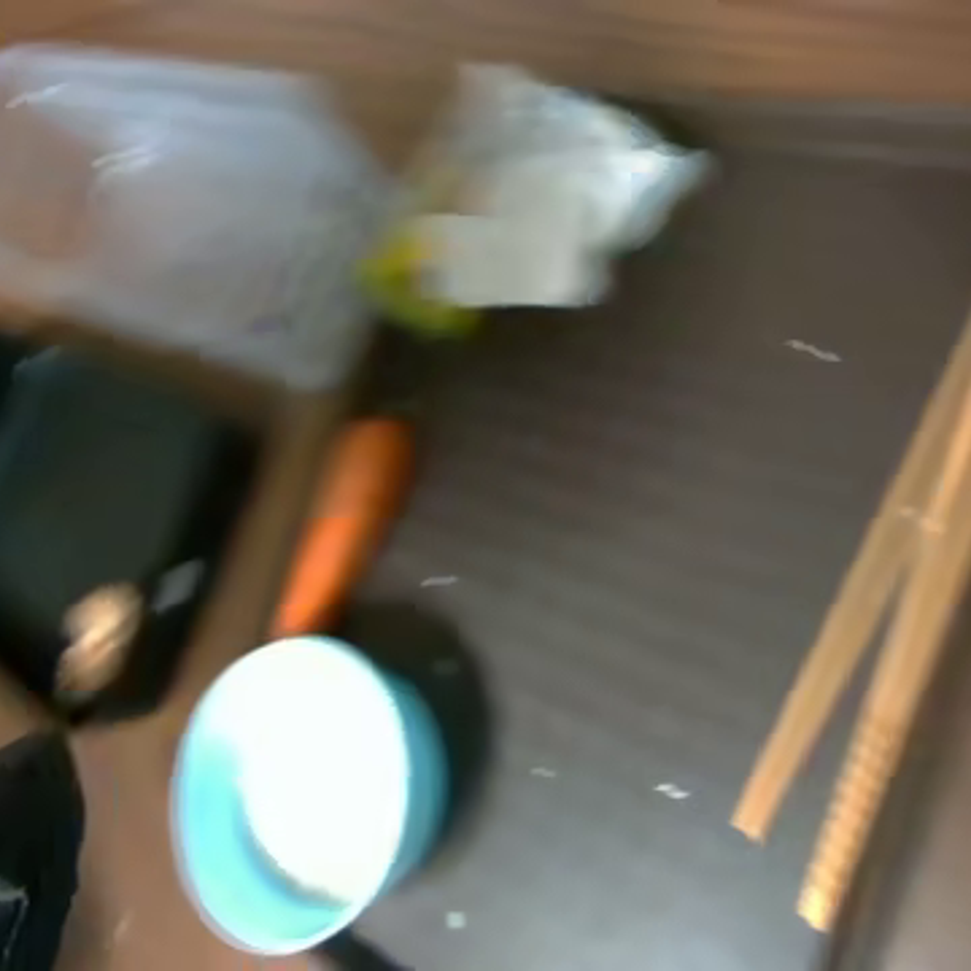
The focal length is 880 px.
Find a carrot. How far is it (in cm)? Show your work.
Position in the image: (343, 519)
Edges: (310, 518), (381, 544)
Span in pixels = sqrt((381 - 310)**2 + (544 - 518)**2) = 76 px
Actual span ~ 3.5 cm
Depth = focal length * actual span / span in pixels = 880 * 3.5 / 76 = 40.5 cm
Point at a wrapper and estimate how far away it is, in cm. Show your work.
Position in the image: (543, 200)
Edges: (485, 307), (597, 100)
Span in pixels = sqrt((597 - 485)**2 + (307 - 100)**2) = 235 px
Actual span ~ 10.4 cm
Depth = focal length * actual span / span in pixels = 880 * 10.4 / 235 = 38.9 cm
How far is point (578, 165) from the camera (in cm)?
38.9
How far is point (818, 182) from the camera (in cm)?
36.4
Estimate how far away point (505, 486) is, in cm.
39.8
